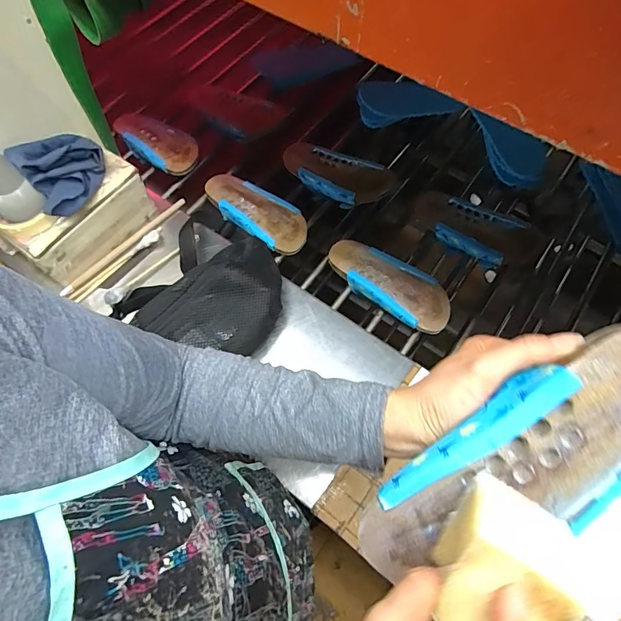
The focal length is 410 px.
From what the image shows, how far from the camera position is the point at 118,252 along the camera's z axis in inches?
25.31

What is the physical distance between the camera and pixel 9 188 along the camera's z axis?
0.523m

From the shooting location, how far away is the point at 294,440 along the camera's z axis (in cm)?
29.8

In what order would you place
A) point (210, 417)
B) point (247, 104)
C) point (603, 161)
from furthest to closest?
1. point (247, 104)
2. point (210, 417)
3. point (603, 161)

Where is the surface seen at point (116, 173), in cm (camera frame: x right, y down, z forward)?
(-29.0, -20.5, 60.8)

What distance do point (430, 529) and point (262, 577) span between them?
0.135m

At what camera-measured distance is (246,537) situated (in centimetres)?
29.4

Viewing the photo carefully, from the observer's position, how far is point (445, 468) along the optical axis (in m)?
0.236

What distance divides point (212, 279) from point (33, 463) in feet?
1.228

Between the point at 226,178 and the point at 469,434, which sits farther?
the point at 226,178

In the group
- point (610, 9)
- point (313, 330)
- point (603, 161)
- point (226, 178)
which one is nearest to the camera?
point (610, 9)

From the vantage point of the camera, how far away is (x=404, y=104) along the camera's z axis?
0.792m

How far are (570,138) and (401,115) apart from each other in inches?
24.64

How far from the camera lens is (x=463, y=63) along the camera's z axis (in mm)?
249

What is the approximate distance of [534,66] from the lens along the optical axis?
8.93 inches

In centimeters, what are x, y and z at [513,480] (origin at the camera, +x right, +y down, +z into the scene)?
(11.5, 9.6, 23.1)

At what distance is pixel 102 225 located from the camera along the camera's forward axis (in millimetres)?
610

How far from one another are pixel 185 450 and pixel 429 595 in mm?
238

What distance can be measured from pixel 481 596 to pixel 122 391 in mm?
220

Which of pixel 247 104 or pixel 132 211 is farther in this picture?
pixel 247 104

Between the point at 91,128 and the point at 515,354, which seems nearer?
the point at 515,354

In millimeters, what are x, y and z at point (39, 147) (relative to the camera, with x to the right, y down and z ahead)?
(-377, -227, 567)

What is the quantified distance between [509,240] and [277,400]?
549mm
